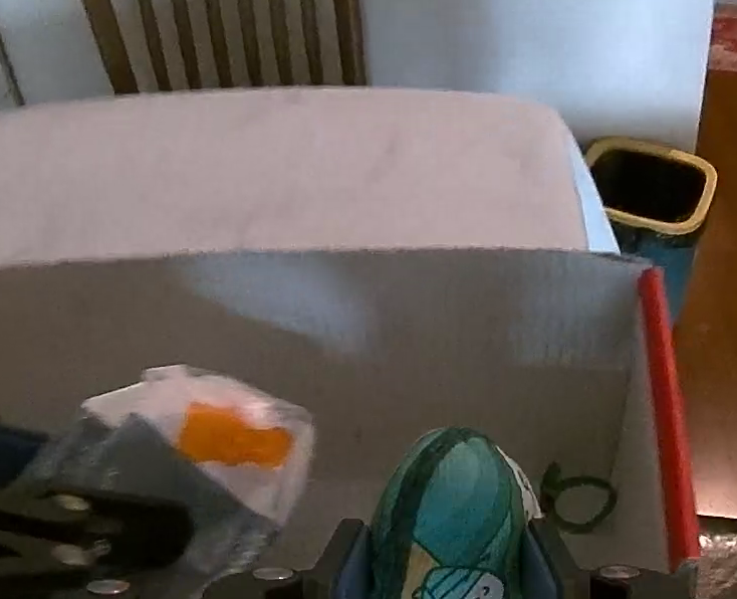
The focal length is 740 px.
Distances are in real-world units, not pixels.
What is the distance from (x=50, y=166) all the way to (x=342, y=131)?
0.213 meters

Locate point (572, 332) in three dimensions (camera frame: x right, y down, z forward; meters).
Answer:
(0.065, 0.010, 0.233)

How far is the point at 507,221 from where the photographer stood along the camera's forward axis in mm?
379

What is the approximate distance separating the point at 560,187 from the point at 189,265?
229 mm

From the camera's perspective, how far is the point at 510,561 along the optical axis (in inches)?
4.50

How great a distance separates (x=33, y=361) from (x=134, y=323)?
49 millimetres

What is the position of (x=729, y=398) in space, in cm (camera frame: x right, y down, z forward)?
(60.5, 16.3, 114.1)

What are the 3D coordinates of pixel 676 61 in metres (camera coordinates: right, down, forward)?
(0.474, -0.382, 1.060)

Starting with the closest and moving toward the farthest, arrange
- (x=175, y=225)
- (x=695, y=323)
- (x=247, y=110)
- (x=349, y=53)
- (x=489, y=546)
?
(x=489, y=546) < (x=175, y=225) < (x=247, y=110) < (x=349, y=53) < (x=695, y=323)

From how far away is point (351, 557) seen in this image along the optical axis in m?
0.108

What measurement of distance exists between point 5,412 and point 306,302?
14.1 cm

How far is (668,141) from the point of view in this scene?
1154mm

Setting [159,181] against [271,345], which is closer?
[271,345]

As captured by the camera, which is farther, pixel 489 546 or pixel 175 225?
pixel 175 225

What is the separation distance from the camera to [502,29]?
3.507 feet

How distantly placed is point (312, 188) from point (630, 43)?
827mm

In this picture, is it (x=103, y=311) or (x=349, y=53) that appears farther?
(x=349, y=53)

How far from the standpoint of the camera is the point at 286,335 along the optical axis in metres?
0.258

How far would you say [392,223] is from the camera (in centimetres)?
39.3

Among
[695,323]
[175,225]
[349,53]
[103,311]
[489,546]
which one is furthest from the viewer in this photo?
[695,323]

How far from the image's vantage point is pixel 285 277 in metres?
0.244

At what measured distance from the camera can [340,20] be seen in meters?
0.961

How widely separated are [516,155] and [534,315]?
0.216 meters
